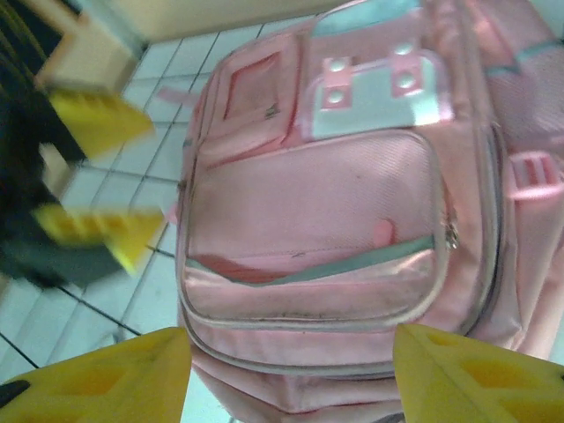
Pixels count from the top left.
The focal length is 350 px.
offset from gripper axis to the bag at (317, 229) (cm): 2.4 right and 5.3 down
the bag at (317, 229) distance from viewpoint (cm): 26.0
